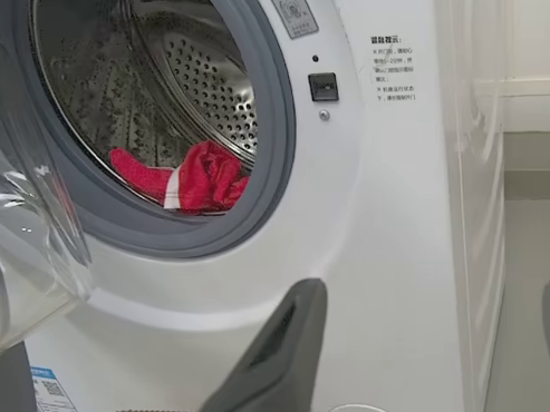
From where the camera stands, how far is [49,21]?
68.6 centimetres

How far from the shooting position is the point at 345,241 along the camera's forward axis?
1.590 feet

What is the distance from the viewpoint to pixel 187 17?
0.90m

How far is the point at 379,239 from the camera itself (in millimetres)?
467

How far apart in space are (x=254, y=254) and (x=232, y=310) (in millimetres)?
78

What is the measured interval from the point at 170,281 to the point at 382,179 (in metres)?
0.29

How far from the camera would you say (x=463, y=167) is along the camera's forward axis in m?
0.45

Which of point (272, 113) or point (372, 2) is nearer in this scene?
point (372, 2)

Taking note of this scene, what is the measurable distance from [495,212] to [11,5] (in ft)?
1.96

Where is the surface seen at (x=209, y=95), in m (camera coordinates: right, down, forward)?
(-0.100, -0.176, 0.947)

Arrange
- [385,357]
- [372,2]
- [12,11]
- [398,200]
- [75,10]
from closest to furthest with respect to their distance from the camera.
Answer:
[372,2] → [398,200] → [385,357] → [12,11] → [75,10]

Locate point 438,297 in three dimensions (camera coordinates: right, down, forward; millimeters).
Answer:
(142, 81, 468)

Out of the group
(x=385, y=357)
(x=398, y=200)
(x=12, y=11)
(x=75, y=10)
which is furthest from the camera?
(x=75, y=10)

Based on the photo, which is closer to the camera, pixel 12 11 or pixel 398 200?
pixel 398 200

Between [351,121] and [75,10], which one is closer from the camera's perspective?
[351,121]

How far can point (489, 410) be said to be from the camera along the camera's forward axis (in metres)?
0.68

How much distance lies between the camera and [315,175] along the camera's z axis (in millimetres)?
491

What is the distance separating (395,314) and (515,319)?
447 millimetres

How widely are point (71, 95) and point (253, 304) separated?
33.6 cm

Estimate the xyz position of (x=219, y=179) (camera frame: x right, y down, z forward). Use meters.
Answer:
(-0.061, -0.029, 0.663)

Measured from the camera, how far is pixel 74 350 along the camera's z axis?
728mm

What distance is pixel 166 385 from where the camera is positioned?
2.262ft

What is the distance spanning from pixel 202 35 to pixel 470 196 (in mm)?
557
